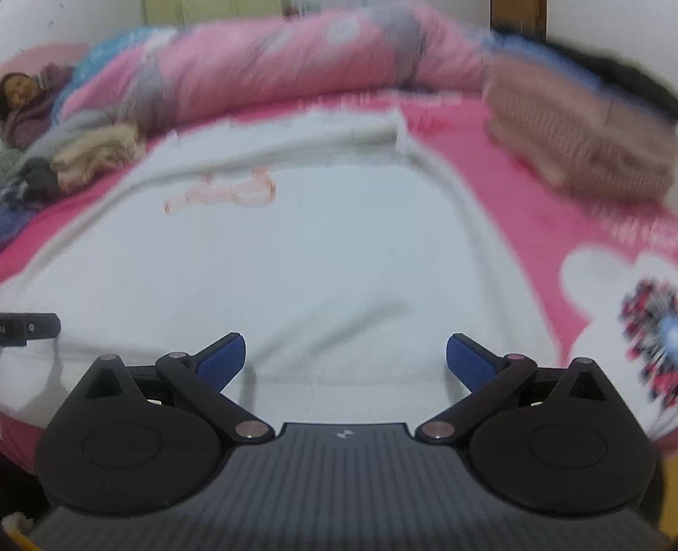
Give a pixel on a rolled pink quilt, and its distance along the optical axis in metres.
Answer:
[276,63], 0.598 metres

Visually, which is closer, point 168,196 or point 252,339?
point 252,339

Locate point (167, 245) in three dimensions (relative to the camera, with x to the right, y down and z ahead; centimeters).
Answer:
(-16.5, -1.9, 26.2)

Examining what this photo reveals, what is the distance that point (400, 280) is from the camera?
21.2 cm

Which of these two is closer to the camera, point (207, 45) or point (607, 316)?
point (607, 316)

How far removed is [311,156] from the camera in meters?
0.396

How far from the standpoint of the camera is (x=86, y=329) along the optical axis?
0.180 m

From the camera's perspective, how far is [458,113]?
603 mm

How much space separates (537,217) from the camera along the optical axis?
0.926ft

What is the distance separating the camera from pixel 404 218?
0.274 metres

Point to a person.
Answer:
(21, 101)

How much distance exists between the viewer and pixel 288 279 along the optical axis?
0.217 m

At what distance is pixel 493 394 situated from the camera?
2.68 inches

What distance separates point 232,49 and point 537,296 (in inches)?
29.25

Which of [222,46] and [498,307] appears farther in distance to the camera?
[222,46]

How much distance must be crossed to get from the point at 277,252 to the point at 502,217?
8.42 inches

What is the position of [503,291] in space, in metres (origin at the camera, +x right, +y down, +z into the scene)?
(0.102, 0.017, 0.188)

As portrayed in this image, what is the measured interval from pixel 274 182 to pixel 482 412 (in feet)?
1.089

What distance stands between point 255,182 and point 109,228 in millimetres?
195
